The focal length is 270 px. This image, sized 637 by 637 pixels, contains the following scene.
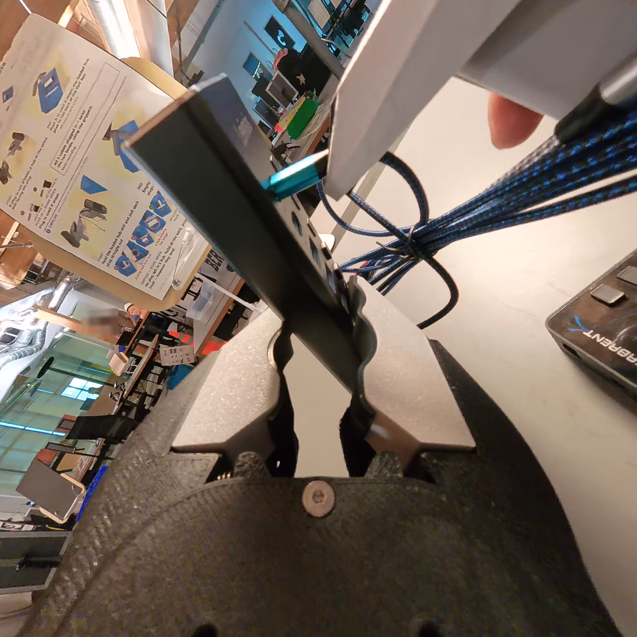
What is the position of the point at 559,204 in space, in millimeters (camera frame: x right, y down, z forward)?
(66, -31, 73)

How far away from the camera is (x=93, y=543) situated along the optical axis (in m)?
0.048

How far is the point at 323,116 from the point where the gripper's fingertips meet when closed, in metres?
1.926

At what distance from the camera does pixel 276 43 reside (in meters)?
4.970

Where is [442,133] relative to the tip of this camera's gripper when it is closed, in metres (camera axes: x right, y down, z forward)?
(0.156, -0.216, 0.182)

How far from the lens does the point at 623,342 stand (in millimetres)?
114

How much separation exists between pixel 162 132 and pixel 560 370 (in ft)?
0.650

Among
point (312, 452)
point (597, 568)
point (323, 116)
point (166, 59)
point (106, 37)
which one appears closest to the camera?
point (597, 568)

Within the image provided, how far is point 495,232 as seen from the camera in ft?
0.700

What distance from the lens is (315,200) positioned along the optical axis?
2.001 m

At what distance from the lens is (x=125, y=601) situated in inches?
1.55

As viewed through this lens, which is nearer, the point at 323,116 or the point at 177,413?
the point at 177,413

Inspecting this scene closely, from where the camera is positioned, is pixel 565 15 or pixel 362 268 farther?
pixel 362 268

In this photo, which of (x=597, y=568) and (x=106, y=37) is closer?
(x=597, y=568)

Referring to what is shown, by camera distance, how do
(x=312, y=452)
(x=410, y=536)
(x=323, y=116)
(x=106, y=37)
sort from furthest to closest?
(x=106, y=37) → (x=323, y=116) → (x=312, y=452) → (x=410, y=536)

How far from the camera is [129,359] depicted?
437.4cm

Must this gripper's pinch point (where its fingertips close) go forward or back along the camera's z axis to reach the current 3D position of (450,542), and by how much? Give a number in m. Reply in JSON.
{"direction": "back", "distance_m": 0.108}

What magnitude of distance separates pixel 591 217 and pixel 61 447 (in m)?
4.875

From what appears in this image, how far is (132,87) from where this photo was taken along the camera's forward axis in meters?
0.386

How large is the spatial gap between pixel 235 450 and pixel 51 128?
596 mm

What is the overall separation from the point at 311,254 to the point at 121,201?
1.544 feet

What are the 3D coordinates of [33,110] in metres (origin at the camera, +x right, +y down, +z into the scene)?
(-0.434, -0.316, 0.406)

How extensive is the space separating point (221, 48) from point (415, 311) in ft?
22.844

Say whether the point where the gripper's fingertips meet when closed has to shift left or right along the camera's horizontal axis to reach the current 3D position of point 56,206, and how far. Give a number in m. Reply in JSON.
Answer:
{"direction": "left", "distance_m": 0.398}

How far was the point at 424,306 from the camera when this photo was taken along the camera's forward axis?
0.768 feet

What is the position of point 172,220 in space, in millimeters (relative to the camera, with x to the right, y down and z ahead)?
(-240, -161, 439)

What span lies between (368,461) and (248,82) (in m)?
6.671
